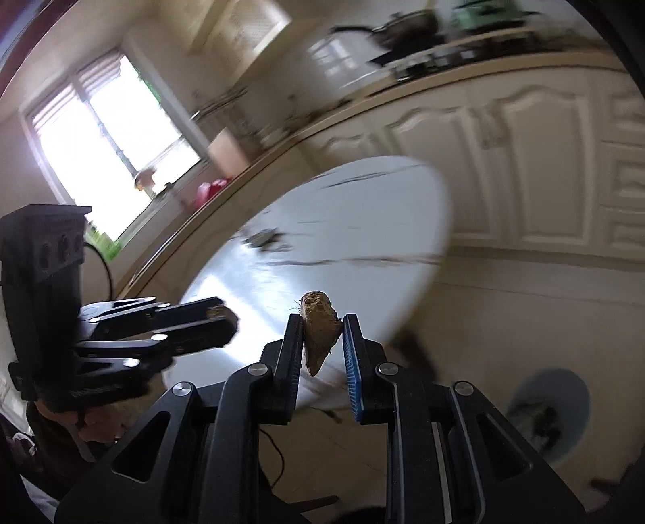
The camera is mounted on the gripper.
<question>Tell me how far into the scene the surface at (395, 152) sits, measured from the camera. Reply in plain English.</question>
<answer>In camera coordinates, the surface at (395, 152) has a depth of 83 cm.</answer>
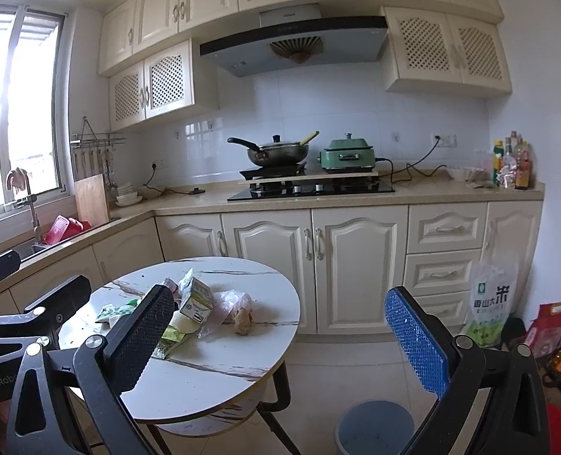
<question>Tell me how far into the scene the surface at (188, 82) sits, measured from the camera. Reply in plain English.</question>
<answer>In camera coordinates, the surface at (188, 82) has a depth of 118 cm.</answer>
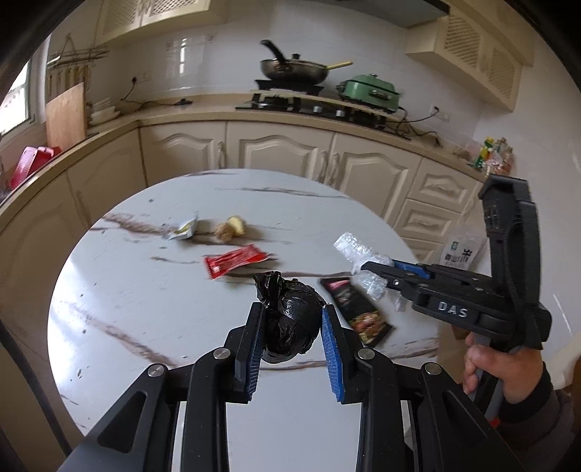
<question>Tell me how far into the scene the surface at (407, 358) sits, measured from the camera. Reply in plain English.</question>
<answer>In camera coordinates, the surface at (407, 358) has a depth of 22 cm.</answer>
